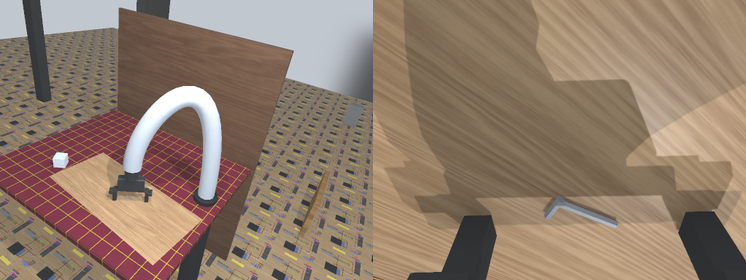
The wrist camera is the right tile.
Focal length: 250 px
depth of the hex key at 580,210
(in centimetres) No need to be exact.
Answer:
12 centimetres.
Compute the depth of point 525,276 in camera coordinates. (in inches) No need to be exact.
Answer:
6 inches.
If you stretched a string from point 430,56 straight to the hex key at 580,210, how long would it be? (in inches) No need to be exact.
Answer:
3 inches.
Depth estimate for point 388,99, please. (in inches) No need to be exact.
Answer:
4 inches.
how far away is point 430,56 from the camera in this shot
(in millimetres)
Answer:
82 millimetres.
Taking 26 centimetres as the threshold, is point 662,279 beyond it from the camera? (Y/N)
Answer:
N.
